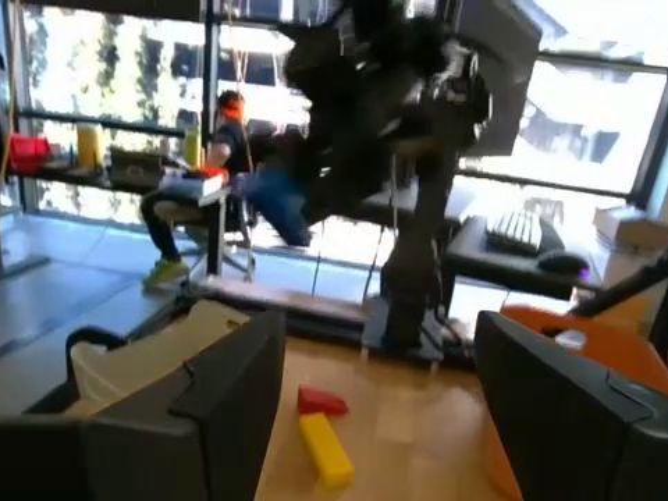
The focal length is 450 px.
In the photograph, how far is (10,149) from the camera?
202.8 centimetres

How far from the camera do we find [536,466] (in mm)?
77

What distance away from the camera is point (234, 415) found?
0.233 feet

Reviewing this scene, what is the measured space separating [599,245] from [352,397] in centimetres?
328.9

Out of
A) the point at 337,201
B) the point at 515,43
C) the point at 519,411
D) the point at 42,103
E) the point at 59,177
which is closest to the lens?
the point at 519,411

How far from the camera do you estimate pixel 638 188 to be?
325.1cm

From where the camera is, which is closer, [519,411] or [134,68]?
[519,411]

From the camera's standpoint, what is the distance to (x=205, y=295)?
0.793m

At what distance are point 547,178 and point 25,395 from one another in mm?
3414

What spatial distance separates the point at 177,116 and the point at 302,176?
3447mm

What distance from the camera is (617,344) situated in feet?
1.952

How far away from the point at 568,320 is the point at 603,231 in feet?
10.014

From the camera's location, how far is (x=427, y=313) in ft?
2.448

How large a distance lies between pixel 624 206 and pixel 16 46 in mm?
4741

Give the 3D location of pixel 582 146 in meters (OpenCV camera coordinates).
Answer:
(1.806, -0.754, 3.243)

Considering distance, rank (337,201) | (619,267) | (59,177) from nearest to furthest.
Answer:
(337,201)
(59,177)
(619,267)

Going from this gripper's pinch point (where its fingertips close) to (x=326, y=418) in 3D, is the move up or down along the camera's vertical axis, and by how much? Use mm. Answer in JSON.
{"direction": "down", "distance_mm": 187}

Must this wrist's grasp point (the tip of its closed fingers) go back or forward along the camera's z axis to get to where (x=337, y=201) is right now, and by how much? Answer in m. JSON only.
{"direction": "forward", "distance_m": 0.271}

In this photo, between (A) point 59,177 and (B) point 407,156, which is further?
(A) point 59,177

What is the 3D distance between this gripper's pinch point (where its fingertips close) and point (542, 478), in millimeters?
46

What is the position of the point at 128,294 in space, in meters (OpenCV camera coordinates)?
(-1.281, 0.274, 2.801)

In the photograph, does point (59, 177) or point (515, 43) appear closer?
point (515, 43)

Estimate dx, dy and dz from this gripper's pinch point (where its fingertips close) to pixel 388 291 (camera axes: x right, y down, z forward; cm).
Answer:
(7.3, 4.2, 57.4)

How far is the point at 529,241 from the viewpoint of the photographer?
1159 mm

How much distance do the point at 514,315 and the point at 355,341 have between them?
9.50 inches

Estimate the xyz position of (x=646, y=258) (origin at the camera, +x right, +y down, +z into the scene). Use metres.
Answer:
(2.137, 0.053, 3.033)

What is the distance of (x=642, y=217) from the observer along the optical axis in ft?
10.046
